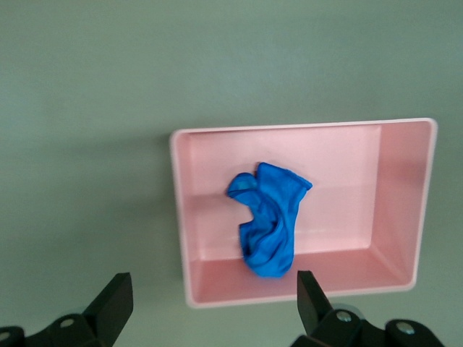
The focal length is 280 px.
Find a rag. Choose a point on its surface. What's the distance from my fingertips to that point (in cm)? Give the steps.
Where the fingertips would meet: at (214, 276), depth ≈ 16.4 cm
Rag: at (269, 225), depth ≈ 42.4 cm
Ahead = object depth − fingertip depth = 42.4 − 16.4 = 26.0 cm
Right of the fingertips ≈ 6.5 cm
Down from the fingertips ≈ 1.7 cm
Total distance = √(ahead² + right² + down²) = √(26.0² + 6.5² + 1.7²) = 26.9 cm
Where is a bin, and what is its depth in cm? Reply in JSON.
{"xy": [405, 188], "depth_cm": 39.2}
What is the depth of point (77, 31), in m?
0.373
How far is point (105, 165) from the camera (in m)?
0.420
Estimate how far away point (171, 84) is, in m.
0.398
